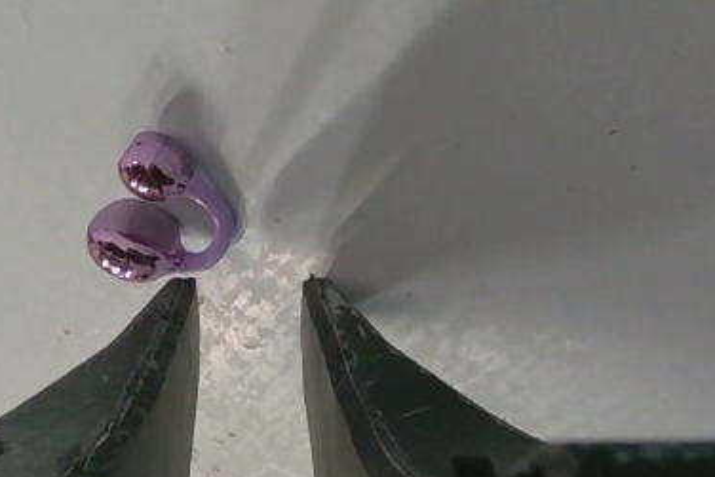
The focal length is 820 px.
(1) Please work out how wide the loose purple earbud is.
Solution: 2.1 centimetres
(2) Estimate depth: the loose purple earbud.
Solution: Around 15.5 centimetres.
